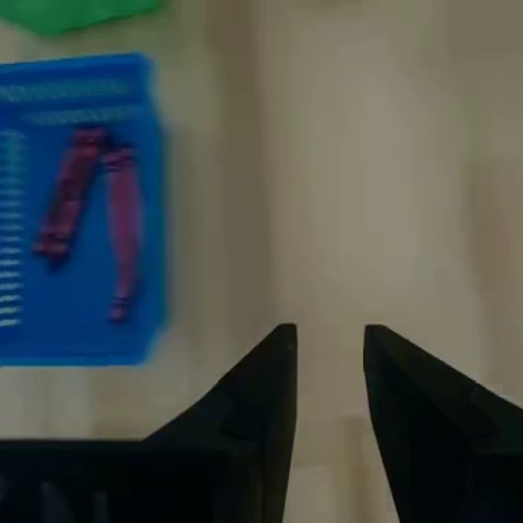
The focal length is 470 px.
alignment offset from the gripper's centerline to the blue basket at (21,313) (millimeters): left by 173 and down by 65
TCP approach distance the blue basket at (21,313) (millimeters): 152
